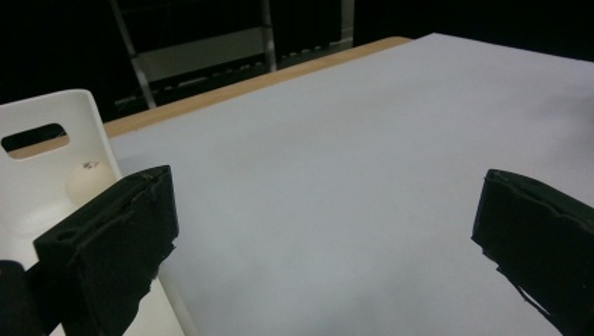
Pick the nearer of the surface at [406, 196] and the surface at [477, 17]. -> The surface at [406, 196]
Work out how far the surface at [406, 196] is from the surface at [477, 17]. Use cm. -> ~97.9 cm
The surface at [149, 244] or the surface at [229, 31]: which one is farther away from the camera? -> The surface at [229, 31]
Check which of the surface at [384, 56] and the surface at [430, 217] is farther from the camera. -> The surface at [384, 56]
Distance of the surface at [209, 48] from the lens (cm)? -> ~169.9 cm
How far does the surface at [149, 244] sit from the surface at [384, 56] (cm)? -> ~54.4 cm
